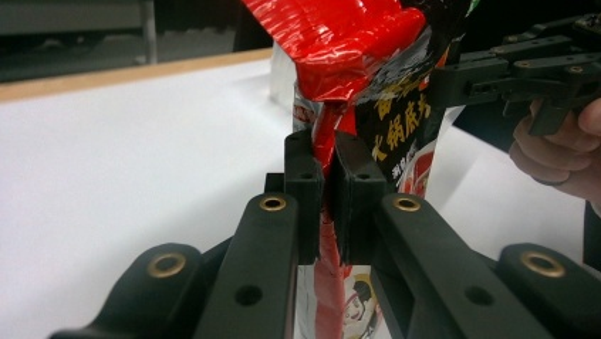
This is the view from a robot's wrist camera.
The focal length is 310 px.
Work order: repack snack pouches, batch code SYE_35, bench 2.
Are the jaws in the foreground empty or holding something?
They are closed on part of a shiny packet.
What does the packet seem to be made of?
Shiny plastic or foil film
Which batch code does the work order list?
The work order lists batch code SYE_35.
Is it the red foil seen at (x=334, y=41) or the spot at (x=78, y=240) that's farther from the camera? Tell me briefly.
The spot at (x=78, y=240), by depth.
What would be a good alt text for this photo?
A black gripper pinches a shiny red and black packet above a white table.
